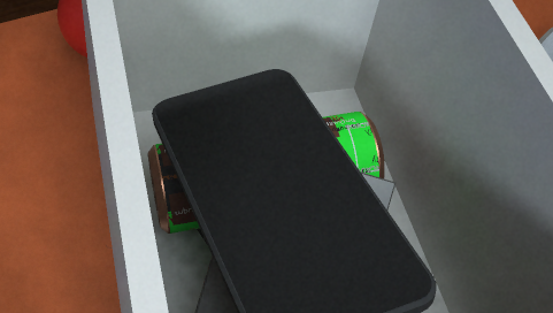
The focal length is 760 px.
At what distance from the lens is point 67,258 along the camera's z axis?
0.446m

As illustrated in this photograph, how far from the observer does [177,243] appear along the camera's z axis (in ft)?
1.505

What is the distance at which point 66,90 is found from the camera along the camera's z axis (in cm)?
52.9

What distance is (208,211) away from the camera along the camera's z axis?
33.3cm

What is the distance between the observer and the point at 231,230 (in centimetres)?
32.4

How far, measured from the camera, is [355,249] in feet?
1.037

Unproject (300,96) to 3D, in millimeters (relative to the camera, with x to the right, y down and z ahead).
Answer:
(12, -31, 386)

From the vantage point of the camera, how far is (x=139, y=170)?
28.3 cm

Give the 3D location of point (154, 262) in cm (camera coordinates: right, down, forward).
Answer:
(-4.2, 3.7, 25.9)

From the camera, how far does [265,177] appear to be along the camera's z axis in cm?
34.6

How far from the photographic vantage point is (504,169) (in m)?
0.375
